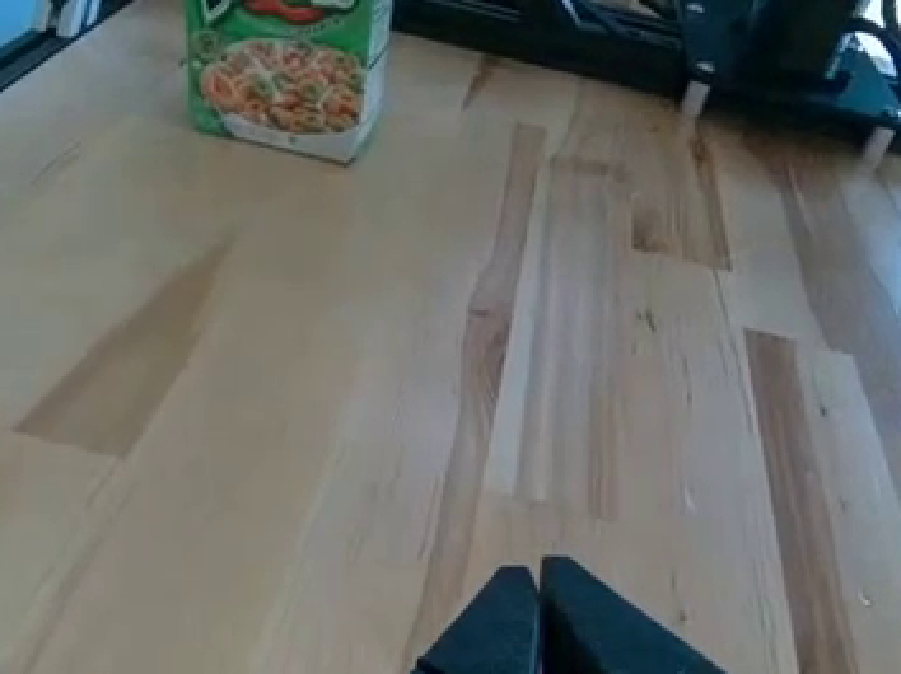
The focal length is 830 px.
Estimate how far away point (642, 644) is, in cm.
7.7
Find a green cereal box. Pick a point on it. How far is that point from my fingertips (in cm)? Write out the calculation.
Where the fingertips would meet: pixel (545, 587), depth ≈ 10.9 cm
Green cereal box: pixel (286, 44), depth ≈ 31.7 cm
Ahead = object depth − fingertip depth = 31.7 − 10.9 = 20.8 cm
Right of the fingertips ≈ -7.9 cm
Down from the fingertips ≈ -17.4 cm
Distance = √(ahead² + right² + down²) = √(20.8² + (-7.9)² + (-17.4)²) = 28.2 cm
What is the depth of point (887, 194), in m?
0.433
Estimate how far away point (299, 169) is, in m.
0.341
